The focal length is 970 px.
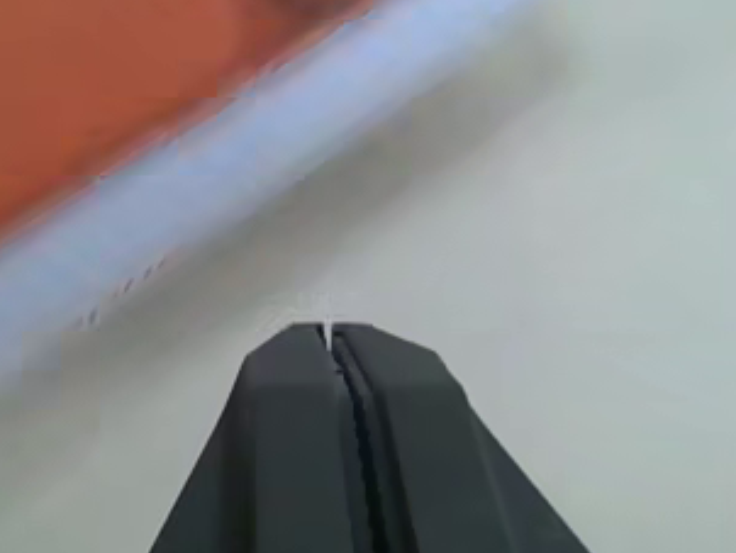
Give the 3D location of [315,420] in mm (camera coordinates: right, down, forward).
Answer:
(-4, 11, 74)

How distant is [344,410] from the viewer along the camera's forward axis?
78 millimetres

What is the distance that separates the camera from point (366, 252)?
15.6 cm

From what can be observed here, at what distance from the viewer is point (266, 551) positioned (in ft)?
0.203

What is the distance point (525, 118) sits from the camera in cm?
17.3

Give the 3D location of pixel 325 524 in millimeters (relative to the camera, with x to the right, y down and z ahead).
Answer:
(-3, 17, 65)

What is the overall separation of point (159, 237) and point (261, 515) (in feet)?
0.272

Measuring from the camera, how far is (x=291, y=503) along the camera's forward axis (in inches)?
2.60

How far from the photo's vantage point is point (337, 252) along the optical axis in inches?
6.07

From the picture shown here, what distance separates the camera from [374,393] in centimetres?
7.8

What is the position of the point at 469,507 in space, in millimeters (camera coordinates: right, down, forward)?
(7, 16, 68)

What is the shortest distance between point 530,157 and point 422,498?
0.372 ft

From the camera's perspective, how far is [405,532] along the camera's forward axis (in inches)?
2.58

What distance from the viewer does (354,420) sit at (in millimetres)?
78
